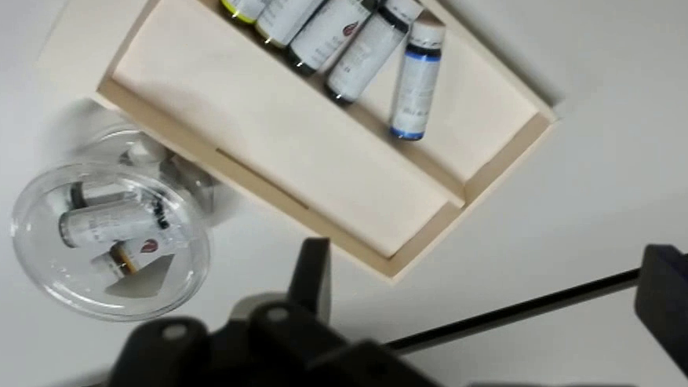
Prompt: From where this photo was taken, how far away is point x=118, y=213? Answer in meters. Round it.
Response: Maybe 0.37 metres.

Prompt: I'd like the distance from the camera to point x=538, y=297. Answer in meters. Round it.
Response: Estimated at 0.49 metres.

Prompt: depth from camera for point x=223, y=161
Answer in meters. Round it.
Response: Estimated at 0.41 metres.

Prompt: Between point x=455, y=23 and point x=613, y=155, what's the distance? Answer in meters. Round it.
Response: Roughly 0.17 metres.

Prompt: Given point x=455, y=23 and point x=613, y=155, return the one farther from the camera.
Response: I'd go with point x=613, y=155.

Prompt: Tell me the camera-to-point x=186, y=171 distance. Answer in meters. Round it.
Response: Estimated at 0.40 metres.

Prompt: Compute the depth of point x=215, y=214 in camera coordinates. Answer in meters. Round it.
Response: That's 0.44 metres.

